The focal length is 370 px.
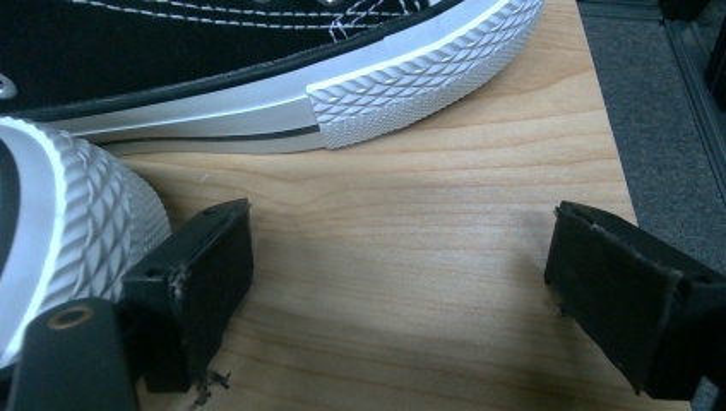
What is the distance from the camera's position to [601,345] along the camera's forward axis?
0.072 metres

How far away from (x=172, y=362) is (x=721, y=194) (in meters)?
1.021

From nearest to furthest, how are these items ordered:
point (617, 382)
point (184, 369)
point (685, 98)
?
point (184, 369), point (617, 382), point (685, 98)

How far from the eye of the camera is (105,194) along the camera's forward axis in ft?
0.242

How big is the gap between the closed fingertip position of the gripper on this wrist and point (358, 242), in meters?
0.013

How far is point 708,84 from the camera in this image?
889mm

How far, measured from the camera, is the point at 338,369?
0.090 metres

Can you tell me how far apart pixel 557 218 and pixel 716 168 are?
98.6cm

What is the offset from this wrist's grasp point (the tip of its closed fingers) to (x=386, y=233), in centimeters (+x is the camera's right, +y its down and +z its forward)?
(-0.2, 0.2, -0.6)

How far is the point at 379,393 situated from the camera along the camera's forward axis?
0.087 meters

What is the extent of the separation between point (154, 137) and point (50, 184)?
1.81 inches

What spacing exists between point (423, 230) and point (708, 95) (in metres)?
1.136

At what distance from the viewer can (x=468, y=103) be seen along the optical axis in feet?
0.421

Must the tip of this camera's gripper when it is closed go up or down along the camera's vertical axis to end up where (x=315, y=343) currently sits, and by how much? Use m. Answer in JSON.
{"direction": "down", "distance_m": 0.028}

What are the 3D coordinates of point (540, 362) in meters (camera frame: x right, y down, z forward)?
(0.043, 0.038, 0.090)

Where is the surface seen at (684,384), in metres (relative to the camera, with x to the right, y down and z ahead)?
(0.054, 0.030, 0.062)

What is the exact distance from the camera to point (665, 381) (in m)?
0.063

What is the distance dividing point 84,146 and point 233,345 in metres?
0.056

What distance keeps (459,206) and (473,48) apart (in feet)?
0.144

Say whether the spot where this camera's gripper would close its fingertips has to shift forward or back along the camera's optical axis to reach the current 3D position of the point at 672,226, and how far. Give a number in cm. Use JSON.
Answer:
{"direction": "forward", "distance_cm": 60.4}

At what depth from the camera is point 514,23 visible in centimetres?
10.4

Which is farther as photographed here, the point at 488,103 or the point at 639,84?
the point at 639,84

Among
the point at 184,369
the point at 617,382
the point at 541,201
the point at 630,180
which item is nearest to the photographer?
the point at 184,369

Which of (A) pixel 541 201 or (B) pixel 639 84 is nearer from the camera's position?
(A) pixel 541 201

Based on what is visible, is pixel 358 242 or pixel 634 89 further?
pixel 634 89

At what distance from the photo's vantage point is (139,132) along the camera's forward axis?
0.102m

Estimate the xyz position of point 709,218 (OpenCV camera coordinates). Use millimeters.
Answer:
(677, 26, 721)
